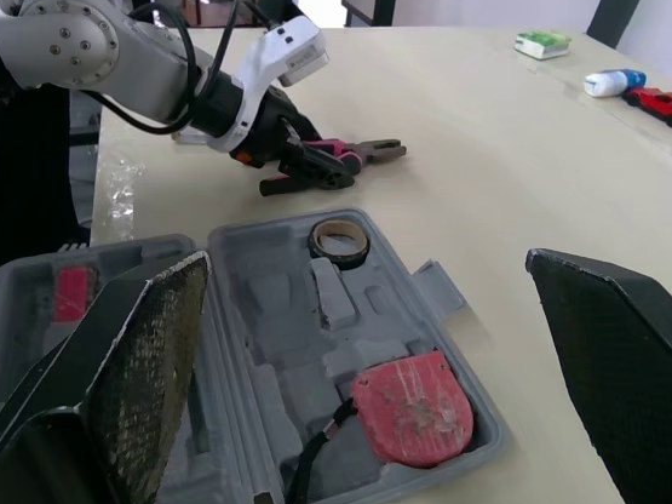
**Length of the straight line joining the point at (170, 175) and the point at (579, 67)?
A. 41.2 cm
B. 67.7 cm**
B

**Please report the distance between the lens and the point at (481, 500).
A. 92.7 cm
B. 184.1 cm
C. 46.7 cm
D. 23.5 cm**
D

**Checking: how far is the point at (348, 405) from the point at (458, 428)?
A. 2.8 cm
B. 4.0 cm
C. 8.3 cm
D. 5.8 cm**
D

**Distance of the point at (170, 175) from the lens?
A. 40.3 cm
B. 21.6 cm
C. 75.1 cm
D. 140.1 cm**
A

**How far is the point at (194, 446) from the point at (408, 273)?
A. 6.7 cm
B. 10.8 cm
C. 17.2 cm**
C

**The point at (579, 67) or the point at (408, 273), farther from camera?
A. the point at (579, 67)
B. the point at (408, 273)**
A

